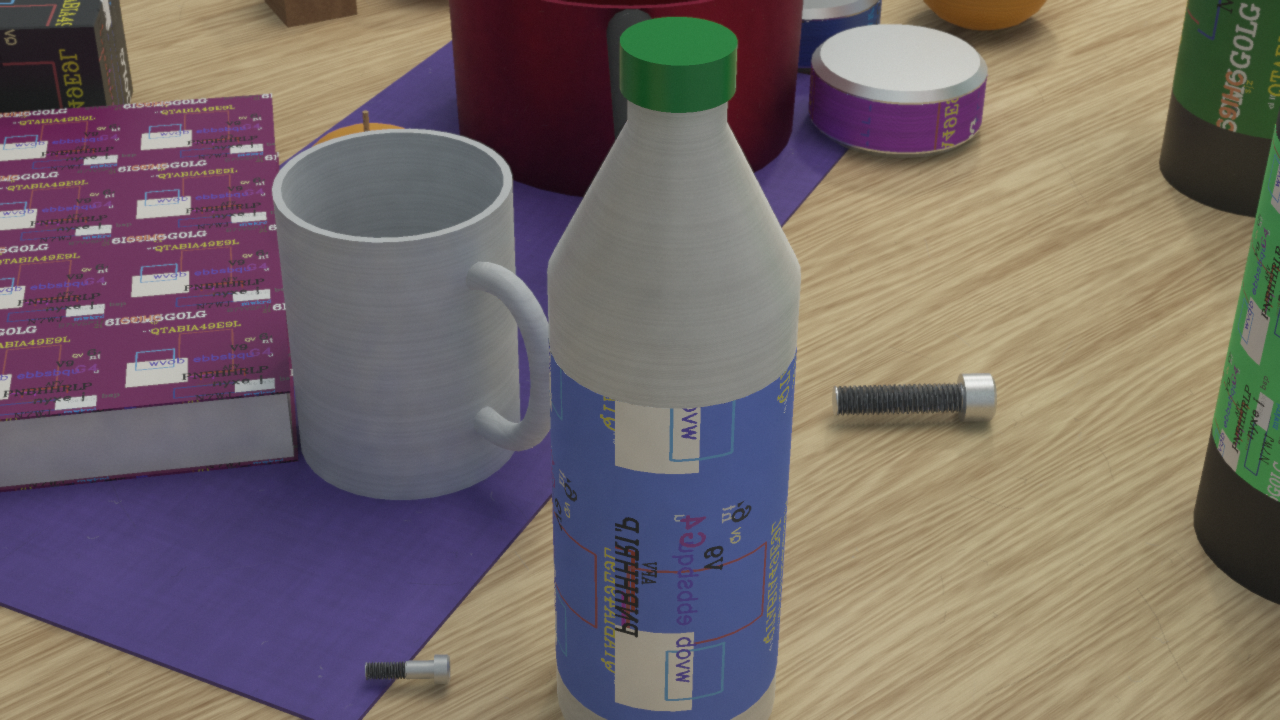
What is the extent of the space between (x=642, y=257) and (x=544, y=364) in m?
0.153

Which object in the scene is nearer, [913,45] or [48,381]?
[48,381]

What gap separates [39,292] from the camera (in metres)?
0.743

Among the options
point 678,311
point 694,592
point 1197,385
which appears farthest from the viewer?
point 1197,385

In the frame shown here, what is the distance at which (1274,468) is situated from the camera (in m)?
0.623

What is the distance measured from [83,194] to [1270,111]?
1.693ft

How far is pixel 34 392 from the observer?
685 millimetres

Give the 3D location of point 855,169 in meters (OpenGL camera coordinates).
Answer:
(0.102, 0.090, -0.904)

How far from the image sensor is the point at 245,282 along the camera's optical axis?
750mm

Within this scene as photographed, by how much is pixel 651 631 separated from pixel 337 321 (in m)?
0.171

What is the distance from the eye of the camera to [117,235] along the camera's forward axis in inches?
30.70

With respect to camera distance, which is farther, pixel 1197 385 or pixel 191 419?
pixel 1197 385

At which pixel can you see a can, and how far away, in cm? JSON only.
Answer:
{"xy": [897, 90], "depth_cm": 89.1}

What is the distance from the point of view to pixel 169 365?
2.299 ft

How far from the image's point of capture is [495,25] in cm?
84.8

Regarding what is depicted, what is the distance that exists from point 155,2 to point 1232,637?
0.700 meters

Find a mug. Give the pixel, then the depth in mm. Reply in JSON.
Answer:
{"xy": [407, 313], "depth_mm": 643}

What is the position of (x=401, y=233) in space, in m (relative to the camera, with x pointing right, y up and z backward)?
(-0.090, 0.048, -0.716)

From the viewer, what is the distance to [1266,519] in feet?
2.078
